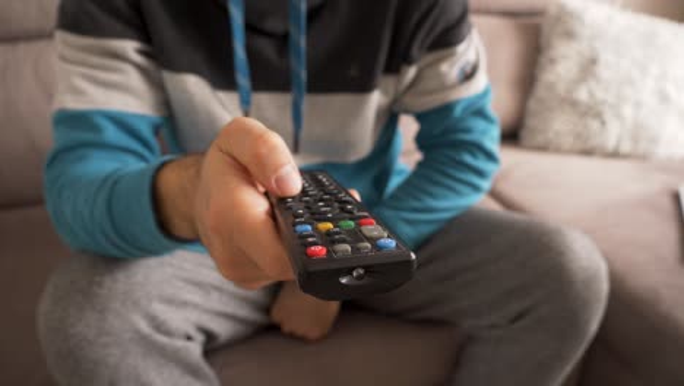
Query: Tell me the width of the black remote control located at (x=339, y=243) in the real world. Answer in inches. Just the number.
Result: 1.8
